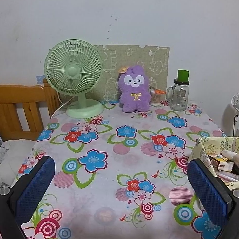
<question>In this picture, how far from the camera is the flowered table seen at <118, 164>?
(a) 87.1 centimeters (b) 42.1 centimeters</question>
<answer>b</answer>
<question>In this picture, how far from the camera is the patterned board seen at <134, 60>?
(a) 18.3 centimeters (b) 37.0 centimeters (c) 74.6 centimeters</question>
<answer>c</answer>
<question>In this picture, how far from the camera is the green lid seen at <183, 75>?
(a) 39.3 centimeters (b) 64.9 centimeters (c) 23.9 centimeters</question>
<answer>b</answer>
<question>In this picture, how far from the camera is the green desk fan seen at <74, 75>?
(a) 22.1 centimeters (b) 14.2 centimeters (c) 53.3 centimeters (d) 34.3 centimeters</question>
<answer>c</answer>
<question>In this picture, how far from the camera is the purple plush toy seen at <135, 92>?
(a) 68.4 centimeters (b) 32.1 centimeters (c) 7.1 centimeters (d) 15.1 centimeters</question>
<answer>a</answer>
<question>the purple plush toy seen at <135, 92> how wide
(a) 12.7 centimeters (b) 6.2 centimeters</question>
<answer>a</answer>
